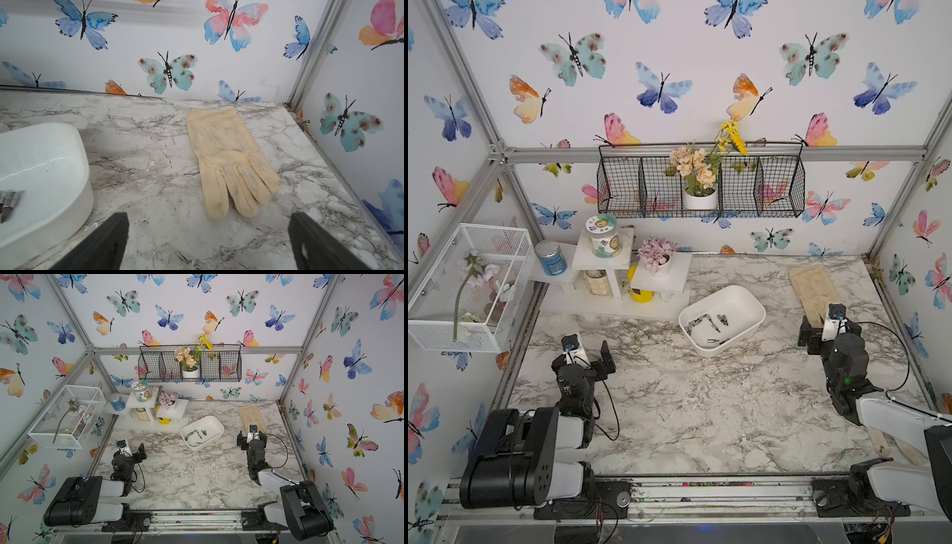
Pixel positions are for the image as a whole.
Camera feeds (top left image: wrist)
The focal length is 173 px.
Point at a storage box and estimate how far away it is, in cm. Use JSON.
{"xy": [36, 159], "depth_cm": 27.3}
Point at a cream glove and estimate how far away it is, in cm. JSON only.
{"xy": [229, 159], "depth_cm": 31.7}
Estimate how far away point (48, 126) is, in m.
0.263
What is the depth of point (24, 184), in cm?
25.4
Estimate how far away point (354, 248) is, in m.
0.235
